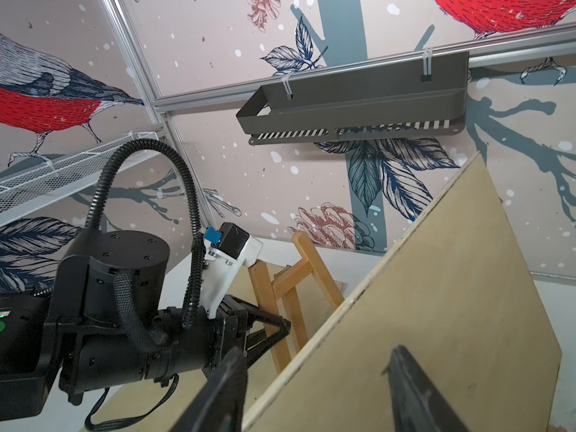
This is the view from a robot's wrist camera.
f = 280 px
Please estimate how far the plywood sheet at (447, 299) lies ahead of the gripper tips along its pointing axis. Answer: Approximately 13.0 cm.
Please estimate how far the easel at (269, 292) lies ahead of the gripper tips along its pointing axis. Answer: Approximately 18.5 cm.
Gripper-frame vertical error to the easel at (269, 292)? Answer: 14.6 cm down.
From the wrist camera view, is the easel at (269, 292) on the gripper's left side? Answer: Yes.
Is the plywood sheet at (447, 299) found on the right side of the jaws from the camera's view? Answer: Yes.
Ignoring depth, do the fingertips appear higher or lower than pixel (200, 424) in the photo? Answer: Higher.
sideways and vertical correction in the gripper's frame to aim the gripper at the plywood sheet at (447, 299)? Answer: 11.8 cm right, 10.1 cm down.
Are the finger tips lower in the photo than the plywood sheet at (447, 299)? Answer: Yes.
